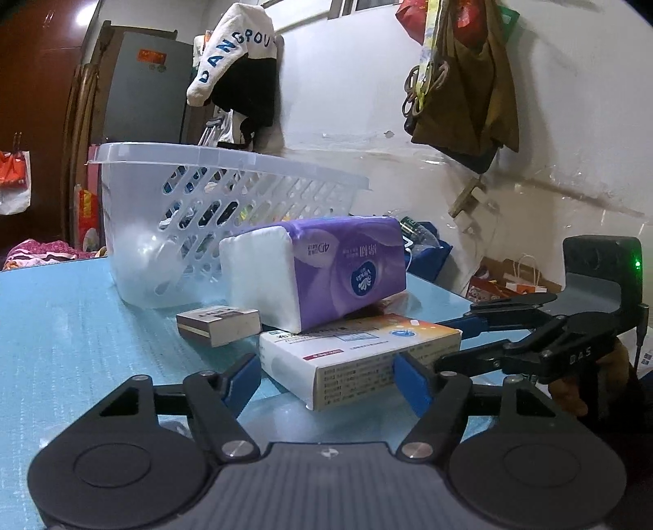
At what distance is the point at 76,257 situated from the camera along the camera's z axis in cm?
86.2

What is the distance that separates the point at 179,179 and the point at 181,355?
0.118 metres

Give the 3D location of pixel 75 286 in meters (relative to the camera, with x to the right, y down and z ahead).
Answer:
(-0.236, -0.003, 0.213)

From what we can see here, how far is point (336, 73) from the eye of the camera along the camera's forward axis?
1.019m

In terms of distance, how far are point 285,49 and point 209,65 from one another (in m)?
0.476

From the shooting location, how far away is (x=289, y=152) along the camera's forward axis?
1.270 meters

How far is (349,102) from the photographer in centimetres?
101.0

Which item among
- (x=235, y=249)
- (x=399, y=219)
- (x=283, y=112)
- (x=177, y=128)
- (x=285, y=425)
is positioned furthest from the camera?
(x=177, y=128)

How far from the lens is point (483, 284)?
2.486 feet

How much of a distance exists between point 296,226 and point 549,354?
0.165m

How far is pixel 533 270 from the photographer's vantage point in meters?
0.700

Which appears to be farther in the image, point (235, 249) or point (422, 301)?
point (422, 301)

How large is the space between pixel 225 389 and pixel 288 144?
54.07 inches

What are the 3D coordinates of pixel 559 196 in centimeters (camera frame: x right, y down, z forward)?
(62.6, -25.2, 61.1)

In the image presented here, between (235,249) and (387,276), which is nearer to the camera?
(235,249)

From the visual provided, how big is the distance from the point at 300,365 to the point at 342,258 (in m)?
0.080

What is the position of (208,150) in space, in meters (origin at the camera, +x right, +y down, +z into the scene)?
(-0.080, -0.094, 0.179)

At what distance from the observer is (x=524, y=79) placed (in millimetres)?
578

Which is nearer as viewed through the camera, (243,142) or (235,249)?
(235,249)

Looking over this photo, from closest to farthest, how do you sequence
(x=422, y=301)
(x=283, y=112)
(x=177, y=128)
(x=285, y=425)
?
1. (x=285, y=425)
2. (x=422, y=301)
3. (x=283, y=112)
4. (x=177, y=128)

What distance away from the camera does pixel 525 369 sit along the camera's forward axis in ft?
0.473

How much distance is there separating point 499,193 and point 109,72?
2.785 m

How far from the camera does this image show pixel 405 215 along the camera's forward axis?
0.951 metres
